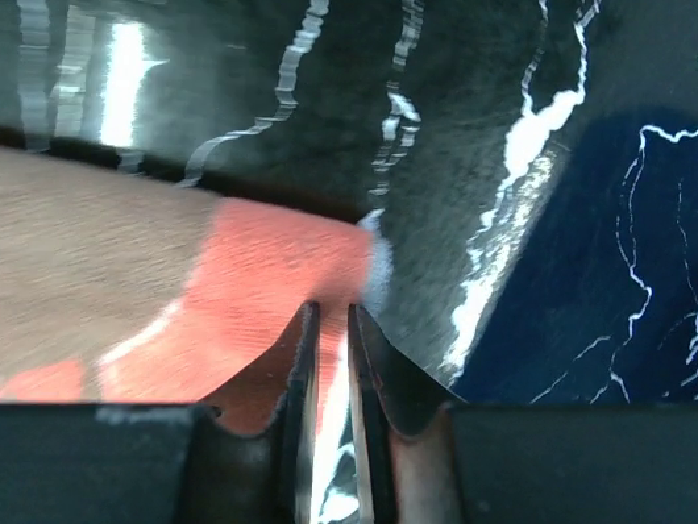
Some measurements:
**Question:** Need depth of the surface at (113, 381) from the camera.
A) 4.1 in
B) 6.3 in
**Answer:** B)

**Question:** Checking: how far is the surface at (423, 279) from my camera right now?
A) 11.8 in
B) 6.4 in
C) 3.5 in
**Answer:** B)

**Question:** So how far away from us is the surface at (158, 308) in this picture?
A) 6.0 in
B) 11.7 in
C) 1.6 in
D) 3.1 in
**Answer:** A)

**Question:** Could you tell me how far apart the surface at (378, 498) and the surface at (113, 381) really are?
A) 8.7 in
B) 4.9 in
**Answer:** B)

**Question:** Distance of the surface at (382, 415) from the lens?
A) 0.4 in
B) 1.5 in
C) 0.7 in
D) 2.9 in
**Answer:** D)

**Question:** Is the distance from the camera to the surface at (597, 138) greater than the distance to the surface at (378, 498)?
A) Yes
B) No
**Answer:** A)

